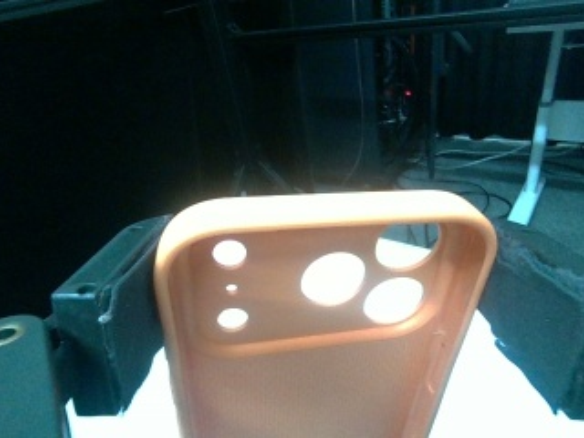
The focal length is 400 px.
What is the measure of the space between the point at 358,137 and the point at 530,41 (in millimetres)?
898

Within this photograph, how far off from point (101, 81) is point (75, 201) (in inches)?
13.76

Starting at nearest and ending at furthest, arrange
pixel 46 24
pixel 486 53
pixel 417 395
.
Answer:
1. pixel 417 395
2. pixel 46 24
3. pixel 486 53

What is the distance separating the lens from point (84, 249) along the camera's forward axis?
3.813ft

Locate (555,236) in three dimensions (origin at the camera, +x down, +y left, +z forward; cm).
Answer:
(6.1, -93.4, 141.4)

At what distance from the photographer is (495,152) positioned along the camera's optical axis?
76.96 inches

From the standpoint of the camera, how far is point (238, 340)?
9.0 cm

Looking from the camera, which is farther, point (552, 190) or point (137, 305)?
point (552, 190)

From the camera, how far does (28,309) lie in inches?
41.28

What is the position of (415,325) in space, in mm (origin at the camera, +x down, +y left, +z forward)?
(25, -29, 93)

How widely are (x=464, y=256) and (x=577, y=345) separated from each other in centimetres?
2.5

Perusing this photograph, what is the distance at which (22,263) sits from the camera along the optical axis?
3.317 feet

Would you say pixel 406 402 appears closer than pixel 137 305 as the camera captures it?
No

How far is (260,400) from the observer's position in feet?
0.32

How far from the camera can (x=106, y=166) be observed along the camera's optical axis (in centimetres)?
117.1

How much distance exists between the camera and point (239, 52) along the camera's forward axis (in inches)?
56.23

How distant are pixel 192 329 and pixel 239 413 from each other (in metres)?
0.03
